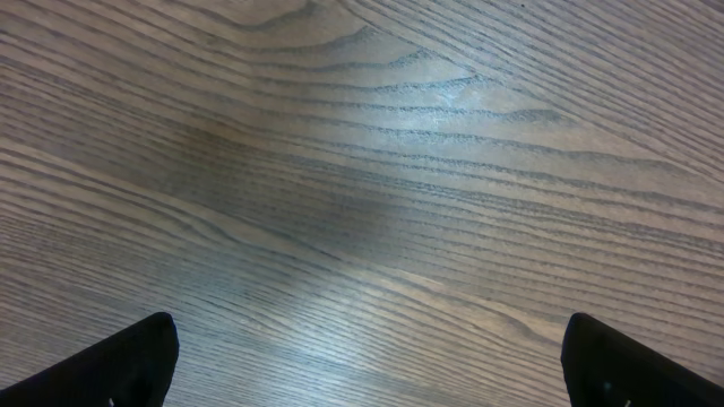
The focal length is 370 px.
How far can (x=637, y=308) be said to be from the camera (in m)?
0.25

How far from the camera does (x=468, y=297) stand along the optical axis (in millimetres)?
235

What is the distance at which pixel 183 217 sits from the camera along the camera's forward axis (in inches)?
8.10

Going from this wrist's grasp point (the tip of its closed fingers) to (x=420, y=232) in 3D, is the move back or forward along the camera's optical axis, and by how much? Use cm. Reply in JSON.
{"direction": "forward", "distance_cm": 12.6}

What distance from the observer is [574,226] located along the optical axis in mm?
230

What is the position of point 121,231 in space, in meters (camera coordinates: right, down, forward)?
(-0.136, 0.015, 0.204)

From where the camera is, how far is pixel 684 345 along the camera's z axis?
0.859 feet

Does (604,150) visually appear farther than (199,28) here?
Yes

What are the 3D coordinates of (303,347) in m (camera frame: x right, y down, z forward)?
(-0.038, 0.091, 0.233)

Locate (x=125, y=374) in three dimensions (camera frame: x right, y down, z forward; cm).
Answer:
(-5.1, 3.6, 7.7)

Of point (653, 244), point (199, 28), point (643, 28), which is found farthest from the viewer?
point (653, 244)

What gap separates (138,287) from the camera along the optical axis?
213mm

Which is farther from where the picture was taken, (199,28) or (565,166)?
(565,166)

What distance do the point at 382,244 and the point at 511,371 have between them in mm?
133

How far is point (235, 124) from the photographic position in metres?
0.20

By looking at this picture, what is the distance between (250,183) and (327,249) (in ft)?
0.19

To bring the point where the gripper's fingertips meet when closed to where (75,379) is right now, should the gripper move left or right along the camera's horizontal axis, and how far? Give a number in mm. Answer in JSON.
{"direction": "left", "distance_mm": 51}

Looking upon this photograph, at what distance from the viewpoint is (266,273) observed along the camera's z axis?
218mm

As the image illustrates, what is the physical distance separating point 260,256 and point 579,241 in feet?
0.65

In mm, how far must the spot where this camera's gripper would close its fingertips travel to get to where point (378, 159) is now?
128

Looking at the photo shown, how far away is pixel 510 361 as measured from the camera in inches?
9.88

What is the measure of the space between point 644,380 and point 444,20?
0.598ft

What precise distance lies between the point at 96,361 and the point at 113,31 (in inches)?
6.92

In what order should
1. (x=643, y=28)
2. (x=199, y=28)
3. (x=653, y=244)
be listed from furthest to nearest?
(x=653, y=244) → (x=643, y=28) → (x=199, y=28)

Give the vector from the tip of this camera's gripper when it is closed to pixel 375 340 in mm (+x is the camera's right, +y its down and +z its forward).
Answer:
(8, 54, 141)

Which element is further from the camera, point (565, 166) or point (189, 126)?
point (565, 166)

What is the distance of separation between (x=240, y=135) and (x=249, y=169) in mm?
19
